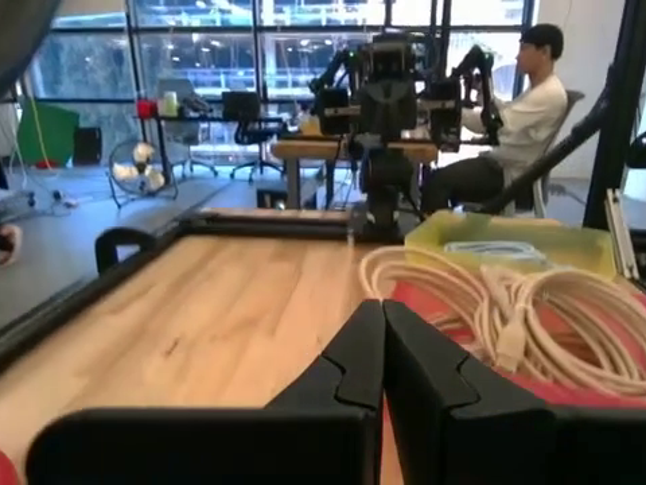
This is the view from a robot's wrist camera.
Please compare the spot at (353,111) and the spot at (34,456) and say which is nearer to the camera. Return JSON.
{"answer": "spot at (34,456)"}
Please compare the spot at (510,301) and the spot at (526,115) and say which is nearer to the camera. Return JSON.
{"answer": "spot at (510,301)"}
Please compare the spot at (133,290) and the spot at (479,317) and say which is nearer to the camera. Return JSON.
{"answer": "spot at (479,317)"}
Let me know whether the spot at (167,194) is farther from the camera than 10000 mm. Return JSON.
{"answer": false}
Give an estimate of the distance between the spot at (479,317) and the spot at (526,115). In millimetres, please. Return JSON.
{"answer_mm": 2121}
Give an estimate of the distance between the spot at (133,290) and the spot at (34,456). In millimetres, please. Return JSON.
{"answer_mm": 638}
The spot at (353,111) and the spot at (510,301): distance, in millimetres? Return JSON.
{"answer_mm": 331}
